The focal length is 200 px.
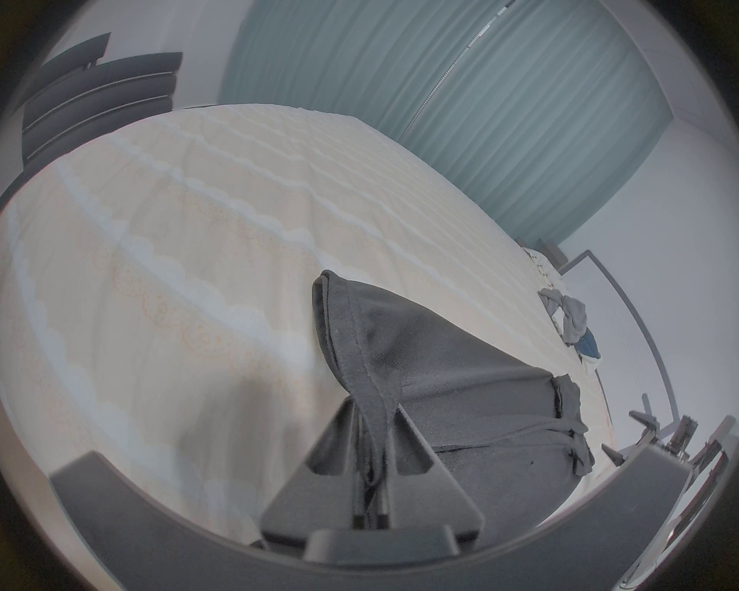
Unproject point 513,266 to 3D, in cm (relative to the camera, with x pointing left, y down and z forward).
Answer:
(-49.3, -10.2, 58.5)

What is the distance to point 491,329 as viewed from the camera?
236 mm

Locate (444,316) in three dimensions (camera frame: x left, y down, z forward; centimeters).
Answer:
(-7.6, 2.0, 19.3)

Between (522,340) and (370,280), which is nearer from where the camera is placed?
(370,280)

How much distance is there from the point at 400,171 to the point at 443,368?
0.512m

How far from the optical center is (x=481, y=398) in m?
0.144

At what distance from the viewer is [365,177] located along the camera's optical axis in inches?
11.98

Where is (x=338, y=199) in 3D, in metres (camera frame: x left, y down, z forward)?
(0.034, -0.109, 0.211)

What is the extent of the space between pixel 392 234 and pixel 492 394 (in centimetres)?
19.9

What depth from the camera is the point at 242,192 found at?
0.461 ft

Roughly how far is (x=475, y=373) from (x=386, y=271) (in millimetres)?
121

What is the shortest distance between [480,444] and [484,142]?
1679 millimetres

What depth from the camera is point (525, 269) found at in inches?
29.38

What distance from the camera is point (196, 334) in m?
0.074

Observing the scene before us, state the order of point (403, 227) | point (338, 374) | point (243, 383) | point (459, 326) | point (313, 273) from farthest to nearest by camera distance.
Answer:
point (403, 227) → point (459, 326) → point (313, 273) → point (338, 374) → point (243, 383)

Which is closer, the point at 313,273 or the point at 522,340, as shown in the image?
the point at 313,273

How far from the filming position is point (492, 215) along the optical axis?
55.99 inches

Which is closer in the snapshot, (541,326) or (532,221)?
(541,326)

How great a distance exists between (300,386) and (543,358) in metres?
0.439

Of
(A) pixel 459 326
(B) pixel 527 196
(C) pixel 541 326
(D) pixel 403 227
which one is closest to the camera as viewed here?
(A) pixel 459 326

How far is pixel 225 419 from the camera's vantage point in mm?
64

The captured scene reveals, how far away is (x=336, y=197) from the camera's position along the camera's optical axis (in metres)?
0.212

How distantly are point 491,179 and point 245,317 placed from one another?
1.751m
